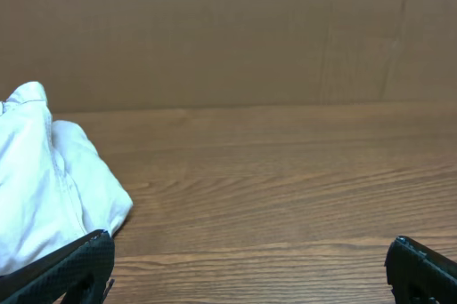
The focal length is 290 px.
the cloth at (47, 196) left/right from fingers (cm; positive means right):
-20.5
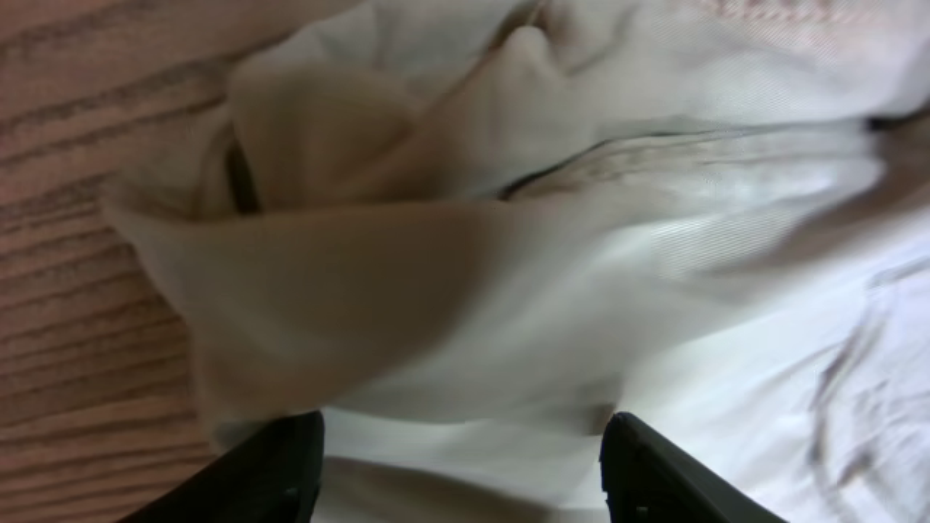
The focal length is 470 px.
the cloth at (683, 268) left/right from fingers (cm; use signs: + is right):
6.1
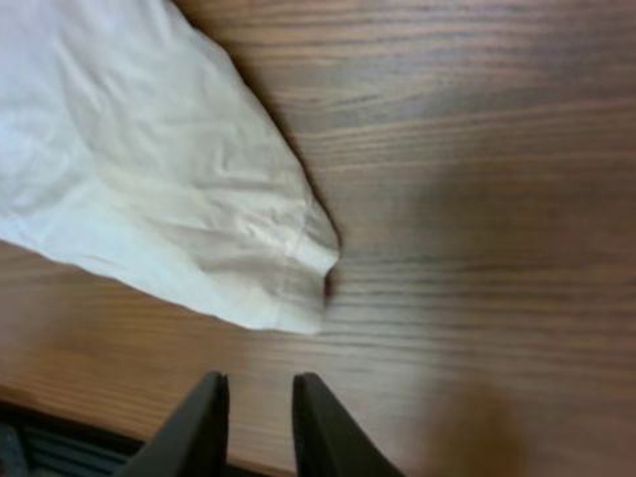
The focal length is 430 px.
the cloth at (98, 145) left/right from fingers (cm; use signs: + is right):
-10.9
